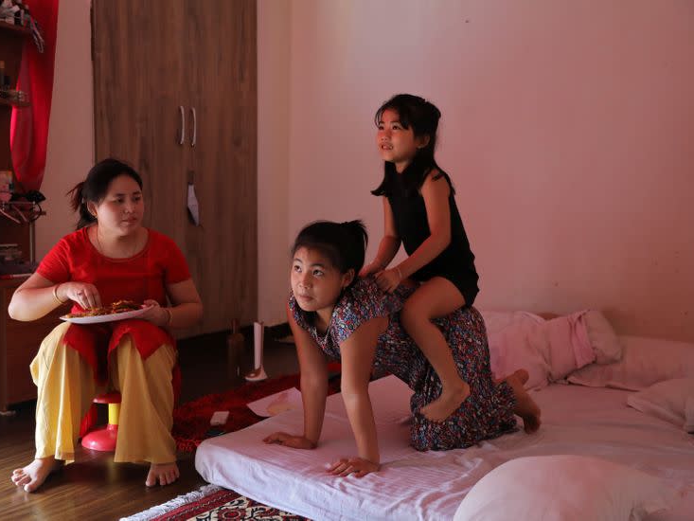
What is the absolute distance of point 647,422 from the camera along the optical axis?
216 cm

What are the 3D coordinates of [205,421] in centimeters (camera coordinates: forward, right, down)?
(247, -51, 58)

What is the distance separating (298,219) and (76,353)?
2523 millimetres

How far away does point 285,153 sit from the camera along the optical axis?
439 cm

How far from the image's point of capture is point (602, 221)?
3.14m

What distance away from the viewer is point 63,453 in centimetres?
193

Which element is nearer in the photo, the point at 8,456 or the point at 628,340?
the point at 8,456

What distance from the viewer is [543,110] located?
129 inches

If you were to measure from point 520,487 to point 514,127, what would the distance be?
236 centimetres

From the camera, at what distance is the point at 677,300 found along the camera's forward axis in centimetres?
298

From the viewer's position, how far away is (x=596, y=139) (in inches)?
123

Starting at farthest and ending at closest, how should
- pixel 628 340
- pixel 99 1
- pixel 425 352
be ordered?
1. pixel 99 1
2. pixel 628 340
3. pixel 425 352

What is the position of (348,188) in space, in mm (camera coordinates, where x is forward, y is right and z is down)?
(4055, 11, -431)

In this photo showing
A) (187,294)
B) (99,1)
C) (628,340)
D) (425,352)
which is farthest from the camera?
(99,1)

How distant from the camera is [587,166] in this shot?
3160 millimetres

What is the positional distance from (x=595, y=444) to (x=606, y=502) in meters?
0.71

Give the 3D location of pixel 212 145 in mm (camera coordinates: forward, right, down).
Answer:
(3990, -789, -675)

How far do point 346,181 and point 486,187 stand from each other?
3.06ft

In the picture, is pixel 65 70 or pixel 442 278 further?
pixel 65 70

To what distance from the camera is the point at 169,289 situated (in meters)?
2.25

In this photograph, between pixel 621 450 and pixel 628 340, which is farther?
pixel 628 340

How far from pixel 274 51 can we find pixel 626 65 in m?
2.15

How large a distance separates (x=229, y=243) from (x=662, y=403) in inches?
105
